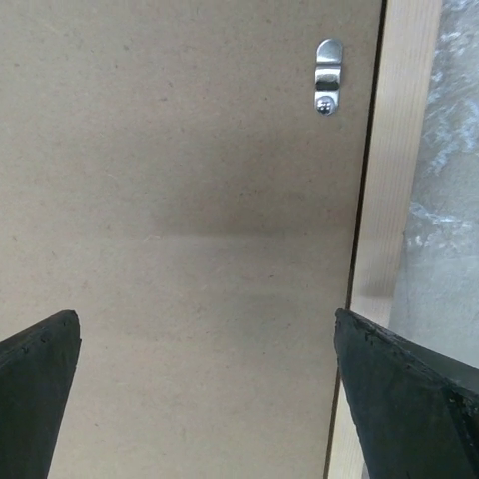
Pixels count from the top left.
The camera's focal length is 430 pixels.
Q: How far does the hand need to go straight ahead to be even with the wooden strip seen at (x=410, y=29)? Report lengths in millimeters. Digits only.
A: 63
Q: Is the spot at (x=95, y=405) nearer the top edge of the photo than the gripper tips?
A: no
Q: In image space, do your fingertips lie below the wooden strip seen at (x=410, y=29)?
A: yes
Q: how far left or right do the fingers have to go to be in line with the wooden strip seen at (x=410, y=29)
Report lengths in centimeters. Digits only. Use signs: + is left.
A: -6.6
